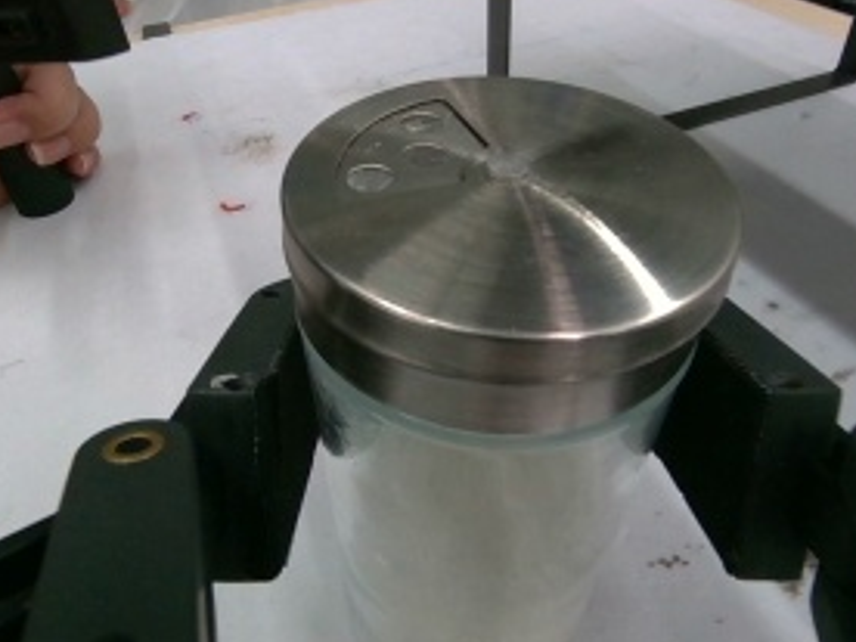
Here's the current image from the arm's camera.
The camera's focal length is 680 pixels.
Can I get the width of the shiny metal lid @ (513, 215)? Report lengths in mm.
I'd say 36 mm.
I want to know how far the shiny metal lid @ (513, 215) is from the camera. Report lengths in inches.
Around 2.2 in.
